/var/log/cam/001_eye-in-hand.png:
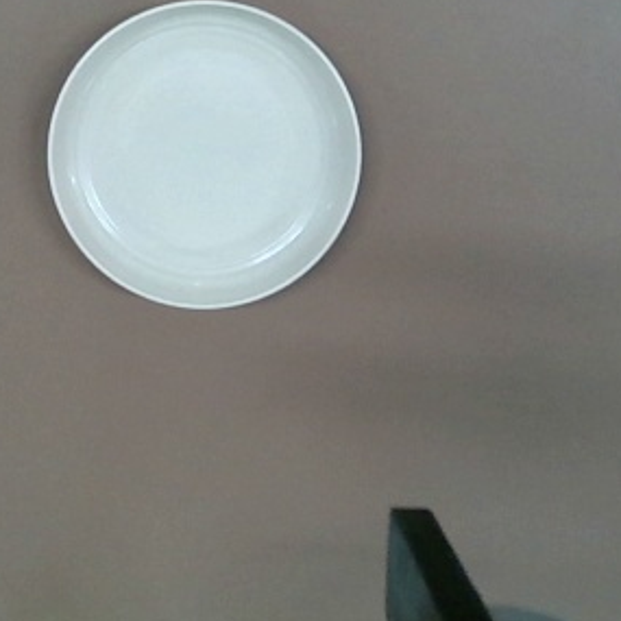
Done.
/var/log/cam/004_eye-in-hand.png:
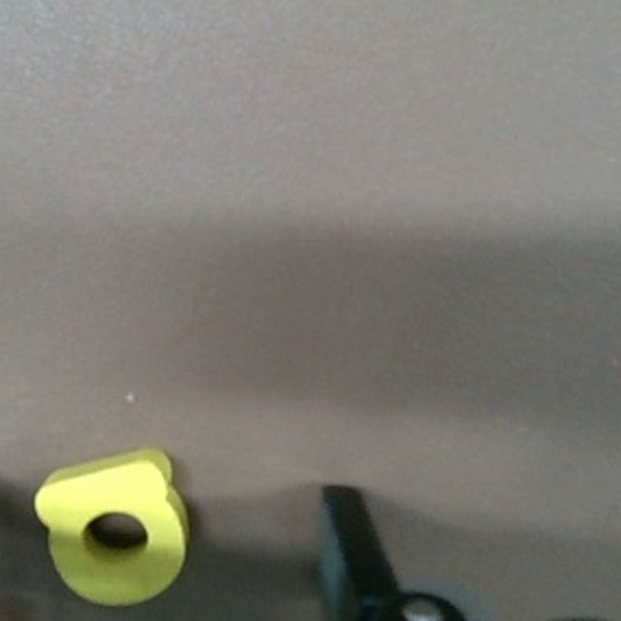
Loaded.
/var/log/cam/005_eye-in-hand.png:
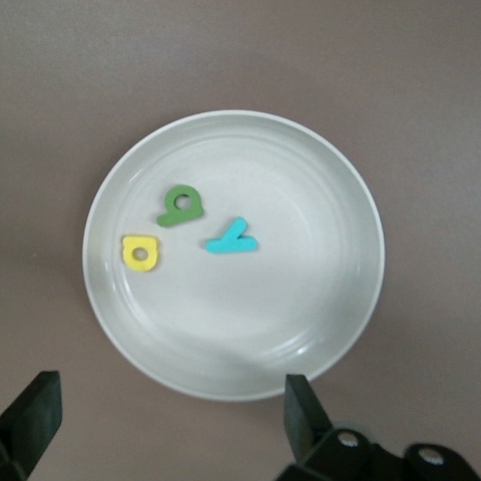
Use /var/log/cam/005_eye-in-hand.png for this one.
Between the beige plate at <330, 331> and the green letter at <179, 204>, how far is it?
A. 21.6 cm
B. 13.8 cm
B
